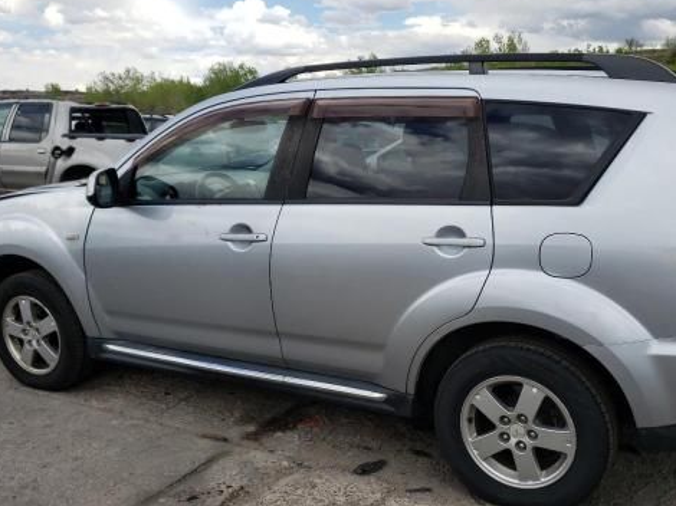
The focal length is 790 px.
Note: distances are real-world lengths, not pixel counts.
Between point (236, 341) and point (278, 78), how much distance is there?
1328 mm

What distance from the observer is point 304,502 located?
330 centimetres

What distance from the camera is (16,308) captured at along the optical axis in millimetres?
4702

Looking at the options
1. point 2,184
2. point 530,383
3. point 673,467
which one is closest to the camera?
point 530,383

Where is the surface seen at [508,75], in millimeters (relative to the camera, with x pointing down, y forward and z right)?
(-749, 3329, 719)

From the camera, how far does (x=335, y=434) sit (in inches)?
157

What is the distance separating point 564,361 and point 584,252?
42 centimetres

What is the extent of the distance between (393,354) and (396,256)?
1.40 feet

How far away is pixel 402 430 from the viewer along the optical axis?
13.2ft

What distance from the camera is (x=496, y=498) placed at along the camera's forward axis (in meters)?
3.16

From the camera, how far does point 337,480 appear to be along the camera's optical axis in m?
3.49

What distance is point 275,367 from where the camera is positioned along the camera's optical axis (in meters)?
3.75

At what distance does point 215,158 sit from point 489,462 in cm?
194

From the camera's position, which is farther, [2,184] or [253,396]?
[2,184]

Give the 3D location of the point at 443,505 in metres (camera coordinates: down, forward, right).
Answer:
(1.05, 3.24, 0.44)

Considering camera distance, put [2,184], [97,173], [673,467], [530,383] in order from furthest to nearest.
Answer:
[2,184], [97,173], [673,467], [530,383]

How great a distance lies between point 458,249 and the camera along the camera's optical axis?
10.1 feet

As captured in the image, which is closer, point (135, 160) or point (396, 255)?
point (396, 255)

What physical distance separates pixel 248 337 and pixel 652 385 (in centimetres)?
183

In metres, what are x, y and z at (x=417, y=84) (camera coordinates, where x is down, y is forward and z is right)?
(-0.73, 3.41, 0.34)

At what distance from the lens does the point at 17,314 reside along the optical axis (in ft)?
15.5

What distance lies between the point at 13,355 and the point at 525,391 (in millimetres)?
3150

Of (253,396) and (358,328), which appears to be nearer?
(358,328)
